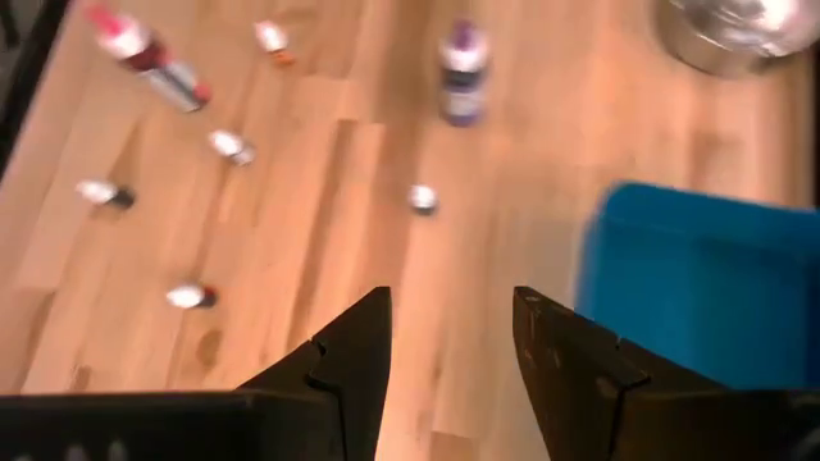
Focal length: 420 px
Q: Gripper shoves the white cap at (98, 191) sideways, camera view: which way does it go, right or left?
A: Left.
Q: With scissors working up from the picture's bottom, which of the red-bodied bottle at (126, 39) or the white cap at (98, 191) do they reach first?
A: The white cap.
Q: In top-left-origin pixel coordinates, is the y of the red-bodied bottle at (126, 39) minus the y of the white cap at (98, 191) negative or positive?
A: Negative.
